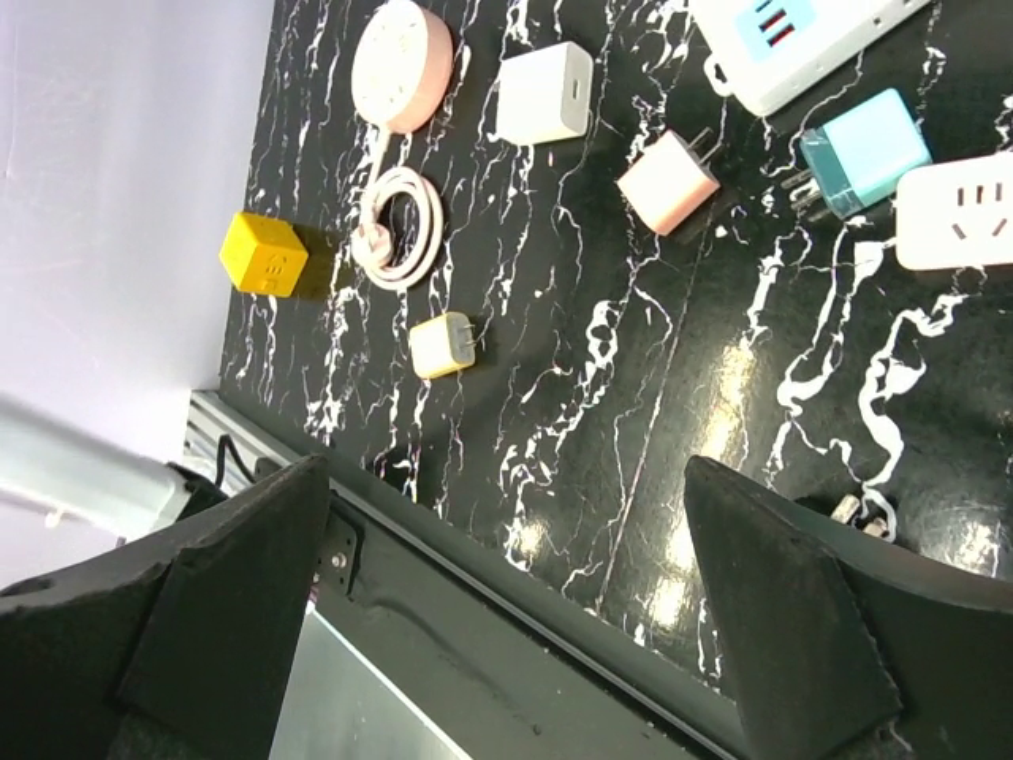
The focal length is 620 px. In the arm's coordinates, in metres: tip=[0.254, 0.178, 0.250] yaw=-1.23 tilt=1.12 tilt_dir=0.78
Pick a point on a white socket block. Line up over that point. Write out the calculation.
White socket block: pixel (958, 214)
Where the gripper would land: (804, 447)
Error right in the image: about 0.076 m
Error up in the image: about 0.099 m
Image right, in the arm's axes = (cos(yaw), sin(yaw)) = (cos(-1.23), sin(-1.23)) = (0.334, -0.942)
Image up, in the arm's axes = (-sin(yaw), cos(yaw)) = (0.942, 0.334)
Move = error right * image right + error up * image up = 0.076 * (0.334, -0.942) + 0.099 * (0.942, 0.334) = (0.119, -0.039) m
Target = tip + move = (0.254, 0.178) + (0.119, -0.039) = (0.373, 0.139) m
Distance to move = sqrt(0.119^2 + (-0.039)^2) = 0.125 m
Lined up before the move (within 0.02 m)? 0.125 >= 0.02, so no
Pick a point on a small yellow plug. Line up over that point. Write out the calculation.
Small yellow plug: pixel (440, 342)
Where the gripper would land: (804, 447)
Error right in the image: about -0.249 m
Error up in the image: about 0.078 m
Image right, in the arm's axes = (cos(yaw), sin(yaw)) = (cos(-1.23), sin(-1.23)) = (0.334, -0.942)
Image up, in the arm's axes = (-sin(yaw), cos(yaw)) = (0.942, 0.334)
Move = error right * image right + error up * image up = -0.249 * (0.334, -0.942) + 0.078 * (0.942, 0.334) = (-0.010, 0.261) m
Target = tip + move = (0.254, 0.178) + (-0.010, 0.261) = (0.244, 0.439) m
Distance to move = sqrt((-0.010)^2 + 0.261^2) = 0.261 m
Lined up before the move (within 0.02 m)? 0.261 >= 0.02, so no
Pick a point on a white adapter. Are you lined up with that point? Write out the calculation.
White adapter: pixel (542, 94)
Where the gripper would land: (804, 447)
Error right in the image: about -0.141 m
Error up in the image: about 0.230 m
Image right, in the arm's axes = (cos(yaw), sin(yaw)) = (cos(-1.23), sin(-1.23)) = (0.334, -0.942)
Image up, in the arm's axes = (-sin(yaw), cos(yaw)) = (0.942, 0.334)
Move = error right * image right + error up * image up = -0.141 * (0.334, -0.942) + 0.230 * (0.942, 0.334) = (0.170, 0.210) m
Target = tip + move = (0.254, 0.178) + (0.170, 0.210) = (0.424, 0.388) m
Distance to move = sqrt(0.170^2 + 0.210^2) = 0.270 m
Lined up (within 0.02 m)? 0.270 >= 0.02, so no
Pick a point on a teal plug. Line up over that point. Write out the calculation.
Teal plug: pixel (863, 151)
Where the gripper would land: (804, 447)
Error right in the image: about 0.042 m
Error up in the image: about 0.138 m
Image right, in the arm's axes = (cos(yaw), sin(yaw)) = (cos(-1.23), sin(-1.23)) = (0.334, -0.942)
Image up, in the arm's axes = (-sin(yaw), cos(yaw)) = (0.942, 0.334)
Move = error right * image right + error up * image up = 0.042 * (0.334, -0.942) + 0.138 * (0.942, 0.334) = (0.144, 0.007) m
Target = tip + move = (0.254, 0.178) + (0.144, 0.007) = (0.398, 0.185) m
Distance to move = sqrt(0.144^2 + 0.007^2) = 0.144 m
Lined up before the move (within 0.02 m)? 0.144 >= 0.02, so no
